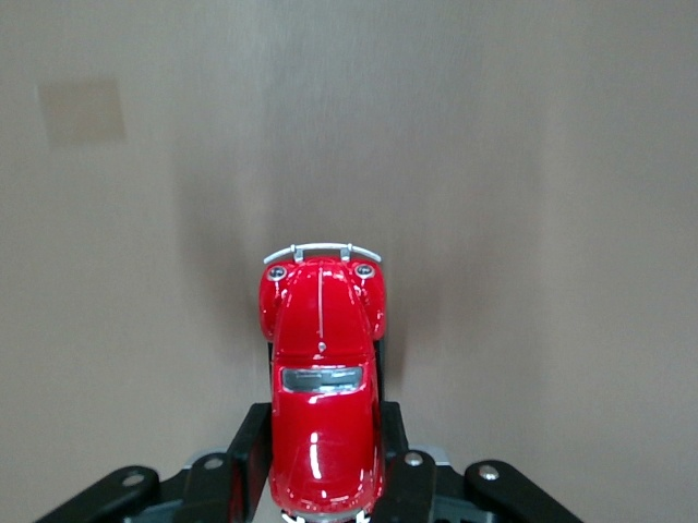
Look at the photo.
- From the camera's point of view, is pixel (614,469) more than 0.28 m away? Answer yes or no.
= No
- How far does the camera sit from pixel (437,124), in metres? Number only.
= 0.156
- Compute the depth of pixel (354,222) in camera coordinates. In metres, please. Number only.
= 0.160
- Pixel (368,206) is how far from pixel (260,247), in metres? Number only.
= 0.044
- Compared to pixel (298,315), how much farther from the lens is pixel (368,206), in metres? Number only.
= 0.032
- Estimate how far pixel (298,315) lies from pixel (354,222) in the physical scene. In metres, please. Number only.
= 0.049
